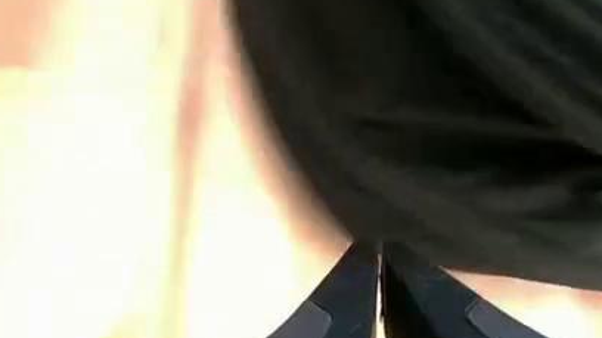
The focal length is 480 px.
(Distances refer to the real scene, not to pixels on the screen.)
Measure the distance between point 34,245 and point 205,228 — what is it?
0.060 metres

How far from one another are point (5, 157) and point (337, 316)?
0.169 meters

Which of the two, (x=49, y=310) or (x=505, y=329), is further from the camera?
(x=49, y=310)

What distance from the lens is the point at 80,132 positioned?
194mm

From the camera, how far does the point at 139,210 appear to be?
0.615 feet

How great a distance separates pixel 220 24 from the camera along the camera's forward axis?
0.220 metres

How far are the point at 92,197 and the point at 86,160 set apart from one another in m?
0.015

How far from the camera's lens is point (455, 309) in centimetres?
6.8

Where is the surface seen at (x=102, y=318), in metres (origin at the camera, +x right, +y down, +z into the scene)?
(-0.070, 0.053, 0.173)

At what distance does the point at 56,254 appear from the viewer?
0.585 feet

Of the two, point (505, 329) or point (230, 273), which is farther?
point (230, 273)

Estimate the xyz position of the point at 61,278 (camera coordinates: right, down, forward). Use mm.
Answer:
(-85, 39, 176)

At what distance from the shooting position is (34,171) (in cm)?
18.7

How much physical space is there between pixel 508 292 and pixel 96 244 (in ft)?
0.548

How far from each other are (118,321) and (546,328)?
171 millimetres

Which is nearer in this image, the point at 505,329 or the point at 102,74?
the point at 505,329

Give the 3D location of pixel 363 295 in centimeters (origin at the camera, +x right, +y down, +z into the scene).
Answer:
(1.0, 2.0, 7.4)

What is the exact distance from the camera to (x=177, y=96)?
8.08 inches

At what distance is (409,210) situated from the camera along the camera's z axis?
0.611 feet

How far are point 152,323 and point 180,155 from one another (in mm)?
65

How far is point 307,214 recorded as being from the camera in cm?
19.6
